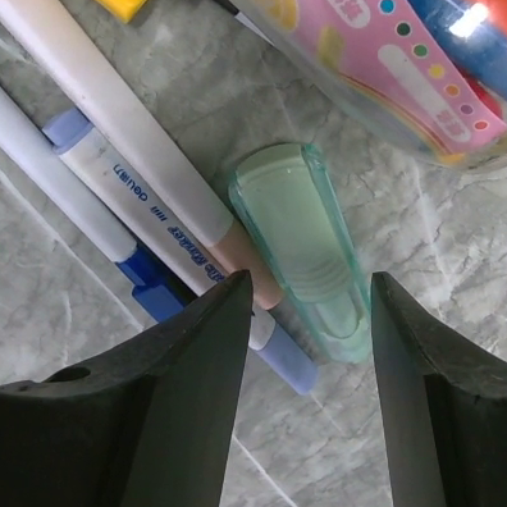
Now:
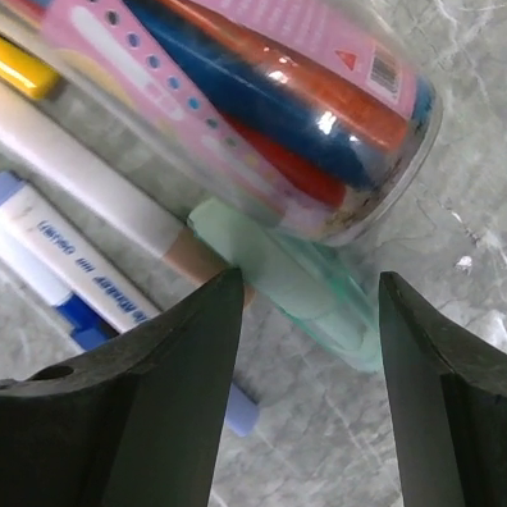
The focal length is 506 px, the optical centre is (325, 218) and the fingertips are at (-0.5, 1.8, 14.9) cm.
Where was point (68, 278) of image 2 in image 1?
[138, 228]
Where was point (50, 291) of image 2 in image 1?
[112, 245]
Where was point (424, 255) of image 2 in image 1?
[502, 198]
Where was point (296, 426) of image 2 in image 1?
[349, 383]
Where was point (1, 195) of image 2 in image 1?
[72, 134]
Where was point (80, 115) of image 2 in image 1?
[165, 44]
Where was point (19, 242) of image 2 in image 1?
[88, 187]
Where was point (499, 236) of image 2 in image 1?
out of view
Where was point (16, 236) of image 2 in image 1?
[85, 180]
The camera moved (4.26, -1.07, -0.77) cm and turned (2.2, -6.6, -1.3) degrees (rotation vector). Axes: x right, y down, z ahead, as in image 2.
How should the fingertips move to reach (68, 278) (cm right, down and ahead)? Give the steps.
In image 1: (138, 228)
Lens distortion: small
With the camera's turn undone = (138, 228) rotated by (-2.2, 6.6, 1.3) degrees = (201, 243)
Shift in x = 201 - 68 = 133 px
Pixels from centre = 201 - 325 = -124 px
Depth = (focal length · move right - pixels from centre · move ahead) / shift = (506 · 4.26 - (-124) · (-0.77)) / 133 = (2155.56 - 95.48) / 133 = 2060.08 / 133 = 15.5 cm
Right of the camera = (x - centre x) · depth / focal length = (68 - 325) · 15.5 / 506 = -7.9 cm
Down from the camera = (y - centre y) · depth / focal length = (278 - 218) · 15.5 / 506 = 1.8 cm
Offset = (right, down, depth) - fingertips = (-7.9, 1.8, 15.5) - (-0.5, 1.8, 14.9) = (-7.4, 0.0, 0.6) cm
Between the fingers? no
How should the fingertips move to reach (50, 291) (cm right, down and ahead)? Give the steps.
In image 1: (112, 245)
Lens distortion: small
With the camera's turn undone = (112, 245) rotated by (-2.2, 6.6, 1.3) degrees = (177, 259)
Shift in x = 177 - 50 = 127 px
Pixels from centre = 177 - 325 = -148 px
Depth = (focal length · move right - pixels from centre · move ahead) / shift = (506 · 4.26 - (-148) · (-0.77)) / 127 = (2155.56 - 113.96) / 127 = 2041.6 / 127 = 16.1 cm
Right of the camera ≈ -8.9 cm
Down from the camera ≈ 2.3 cm
Offset = (right, down, depth) - fingertips = (-8.9, 2.3, 16.1) - (-0.5, 1.8, 14.9) = (-8.4, 0.5, 1.2) cm
Between the fingers? no
